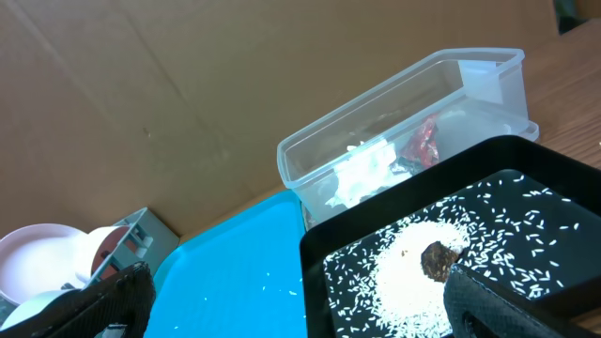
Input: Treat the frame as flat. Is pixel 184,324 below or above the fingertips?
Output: below
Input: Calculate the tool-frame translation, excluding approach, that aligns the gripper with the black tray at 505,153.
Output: right: 23.3 centimetres; down: 5.6 centimetres
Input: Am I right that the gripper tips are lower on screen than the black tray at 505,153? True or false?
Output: true
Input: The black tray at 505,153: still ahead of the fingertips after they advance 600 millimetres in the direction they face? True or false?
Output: false
